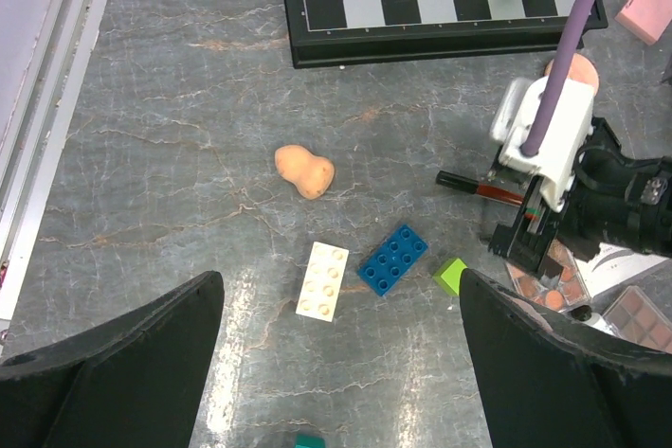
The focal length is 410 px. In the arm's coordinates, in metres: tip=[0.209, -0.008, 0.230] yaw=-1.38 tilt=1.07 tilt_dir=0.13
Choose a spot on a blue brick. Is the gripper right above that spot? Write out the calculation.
Blue brick: pixel (404, 248)
Where the gripper would land: (316, 294)
Error right in the image ≈ 0.080 m
Error up in the image ≈ 0.041 m
Image right, in the arm's axes = (cos(yaw), sin(yaw)) = (cos(-1.38), sin(-1.38)) = (0.190, -0.982)
Image up, in the arm's axes = (-sin(yaw), cos(yaw)) = (0.982, 0.190)
Move = error right * image right + error up * image up = 0.080 * (0.190, -0.982) + 0.041 * (0.982, 0.190) = (0.055, -0.071) m
Target = tip + move = (0.209, -0.008) + (0.055, -0.071) = (0.264, -0.079) m
Distance to move = sqrt(0.055^2 + (-0.071)^2) = 0.090 m
Lined up (within 0.02 m)? 0.090 >= 0.02, so no
